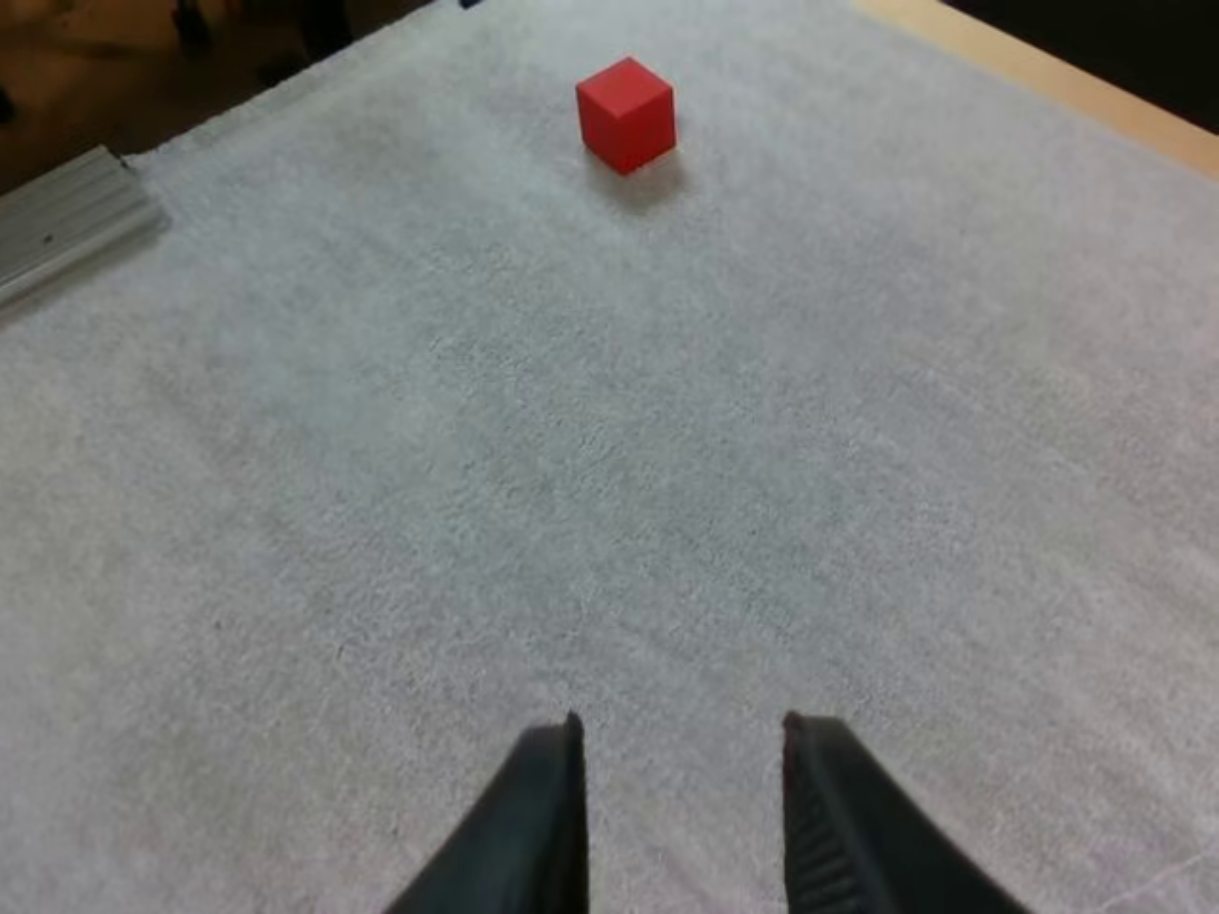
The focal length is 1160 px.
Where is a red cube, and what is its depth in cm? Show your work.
Pixel: (627, 115)
Edges: (602, 69), (653, 160)
Apparent span = sqrt((653 - 602)^2 + (160 - 69)^2) = 104 px
Real span ≈ 5.7 cm
Distance = focal length * real span / apparent span = 1160 * 5.7 / 104 = 63.6 cm
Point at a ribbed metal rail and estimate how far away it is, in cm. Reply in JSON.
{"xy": [65, 218], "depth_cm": 65.3}
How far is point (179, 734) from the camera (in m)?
0.471
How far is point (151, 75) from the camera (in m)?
2.185
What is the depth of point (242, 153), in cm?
70.0
